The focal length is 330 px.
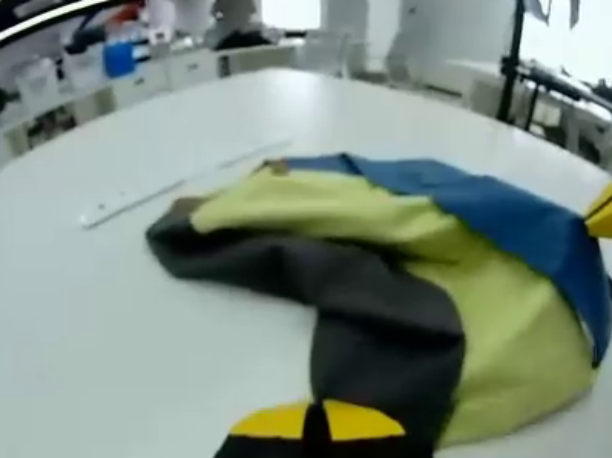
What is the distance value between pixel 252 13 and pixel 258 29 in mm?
363

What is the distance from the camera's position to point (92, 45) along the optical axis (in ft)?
13.09

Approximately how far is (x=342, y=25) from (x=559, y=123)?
3075mm

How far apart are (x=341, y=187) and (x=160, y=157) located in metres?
0.29

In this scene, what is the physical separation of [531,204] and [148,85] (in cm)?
223.6

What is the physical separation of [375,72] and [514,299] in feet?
11.96

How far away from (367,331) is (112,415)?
0.496 ft

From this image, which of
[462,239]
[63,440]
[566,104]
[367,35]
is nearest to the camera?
[63,440]

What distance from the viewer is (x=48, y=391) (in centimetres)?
14.2

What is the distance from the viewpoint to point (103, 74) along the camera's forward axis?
170.6 centimetres

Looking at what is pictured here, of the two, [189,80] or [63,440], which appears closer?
[63,440]

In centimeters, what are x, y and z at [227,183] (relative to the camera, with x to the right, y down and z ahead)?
(-8.5, -5.1, 34.5)

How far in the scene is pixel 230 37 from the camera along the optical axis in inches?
89.61

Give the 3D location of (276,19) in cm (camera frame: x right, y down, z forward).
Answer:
(-51.5, -368.2, 481.3)

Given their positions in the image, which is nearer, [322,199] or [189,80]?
[322,199]

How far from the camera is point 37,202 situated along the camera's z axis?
1.160 ft

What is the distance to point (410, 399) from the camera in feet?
0.40

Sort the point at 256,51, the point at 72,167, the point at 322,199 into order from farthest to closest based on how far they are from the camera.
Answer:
the point at 256,51 > the point at 72,167 > the point at 322,199

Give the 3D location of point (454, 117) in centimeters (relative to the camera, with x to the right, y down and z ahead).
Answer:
(29.3, -23.1, 57.8)

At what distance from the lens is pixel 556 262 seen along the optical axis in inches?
5.91

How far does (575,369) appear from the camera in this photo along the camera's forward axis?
0.13m

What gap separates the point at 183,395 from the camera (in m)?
0.15

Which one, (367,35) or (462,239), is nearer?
(462,239)
